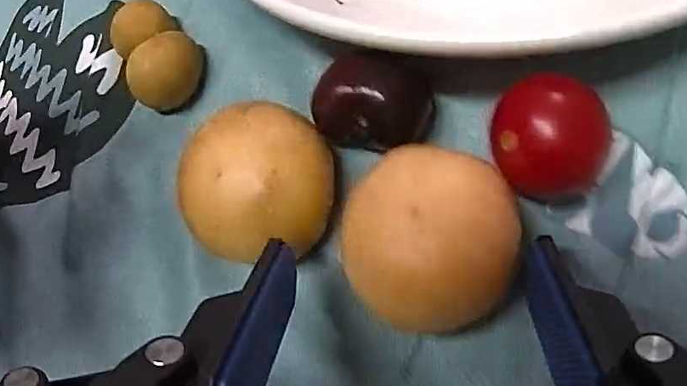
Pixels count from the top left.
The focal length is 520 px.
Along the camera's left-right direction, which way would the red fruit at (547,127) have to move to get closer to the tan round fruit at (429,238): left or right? left
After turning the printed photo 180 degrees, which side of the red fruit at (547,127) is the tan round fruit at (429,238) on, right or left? right
